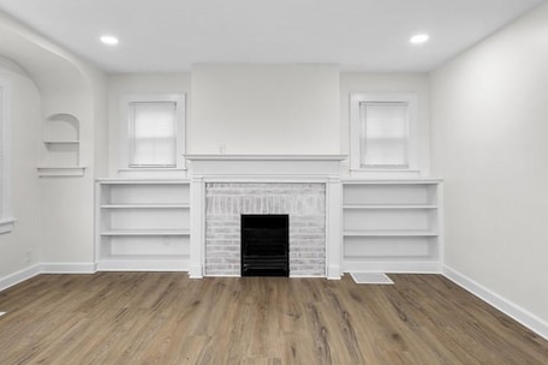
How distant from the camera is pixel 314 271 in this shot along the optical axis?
4016 millimetres

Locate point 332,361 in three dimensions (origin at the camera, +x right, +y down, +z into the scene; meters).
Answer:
(0.37, 1.16, 2.28)

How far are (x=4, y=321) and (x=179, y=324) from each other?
1.46 metres

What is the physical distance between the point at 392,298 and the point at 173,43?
3316 millimetres

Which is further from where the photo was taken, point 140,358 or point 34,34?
point 34,34

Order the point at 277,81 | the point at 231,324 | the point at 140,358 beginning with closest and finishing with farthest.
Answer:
the point at 140,358 → the point at 231,324 → the point at 277,81

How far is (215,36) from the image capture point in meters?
3.10

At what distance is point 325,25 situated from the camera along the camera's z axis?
290 centimetres

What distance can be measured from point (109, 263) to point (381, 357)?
10.9 ft

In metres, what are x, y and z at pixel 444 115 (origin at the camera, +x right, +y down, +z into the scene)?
(2.02, -0.81, 4.07)

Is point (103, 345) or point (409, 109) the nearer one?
point (103, 345)

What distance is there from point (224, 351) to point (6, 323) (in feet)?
6.11

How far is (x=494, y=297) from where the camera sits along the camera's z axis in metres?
3.22

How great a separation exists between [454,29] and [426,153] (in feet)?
5.88

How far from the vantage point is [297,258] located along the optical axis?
4.03 metres

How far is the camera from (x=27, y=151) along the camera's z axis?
374 cm

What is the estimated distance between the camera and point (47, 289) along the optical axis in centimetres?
350

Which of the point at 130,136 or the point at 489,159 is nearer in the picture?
the point at 489,159

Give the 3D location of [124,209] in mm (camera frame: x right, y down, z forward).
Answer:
(-1958, 344, 4372)

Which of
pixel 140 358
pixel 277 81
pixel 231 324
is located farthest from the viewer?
pixel 277 81

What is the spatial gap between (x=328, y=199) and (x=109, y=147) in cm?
290

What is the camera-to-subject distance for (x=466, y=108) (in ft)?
11.8

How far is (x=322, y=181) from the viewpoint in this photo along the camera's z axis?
399 cm
